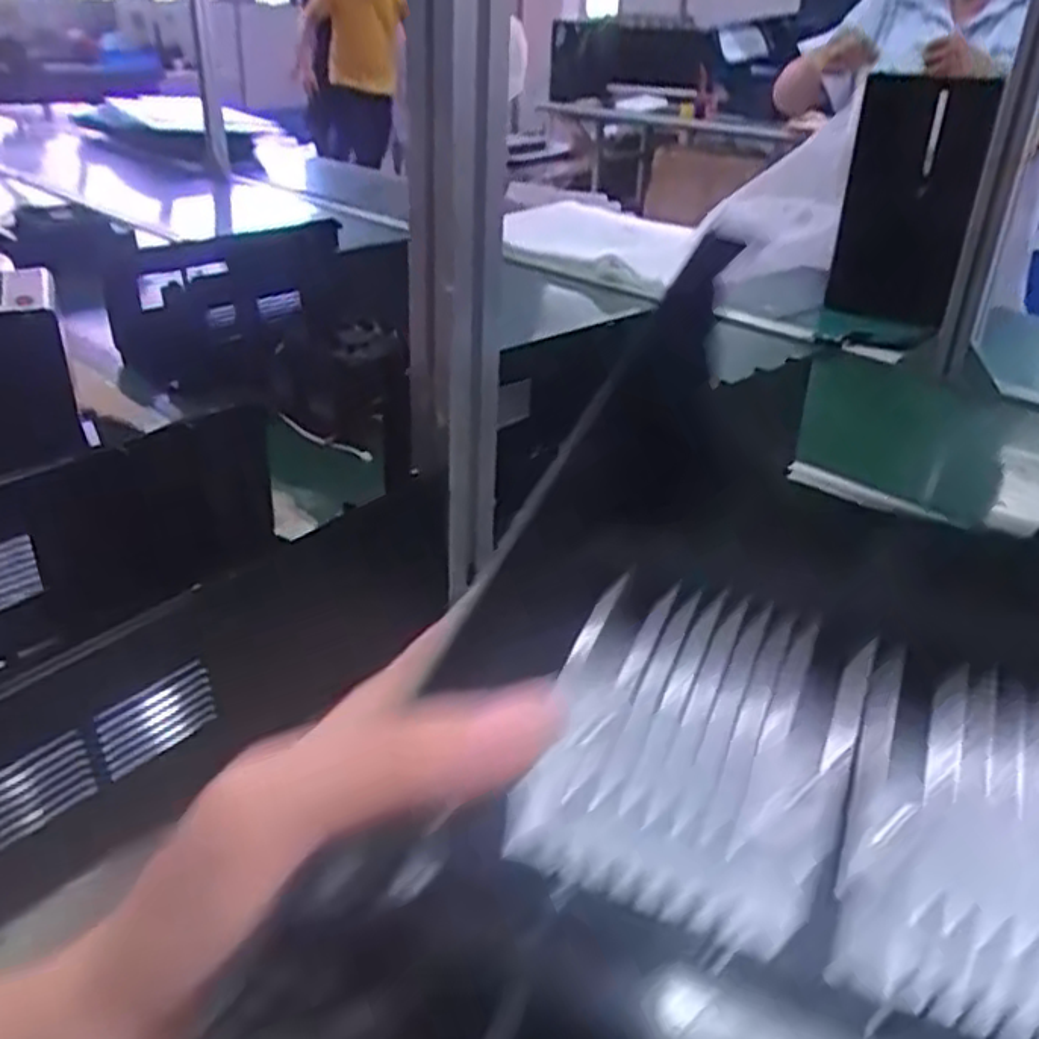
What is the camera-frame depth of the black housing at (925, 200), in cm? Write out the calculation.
Edges: (935, 79), (887, 320)
Actual span across the view ≈ 38.6 cm
Apparent span = √((935 - 887)² + (320 - 79)²) = 246 px
Focal length ≈ 910 px
Distance from the camera = focal length × actual span / apparent span = 910 × 38.6 / 246 = 142.8 cm
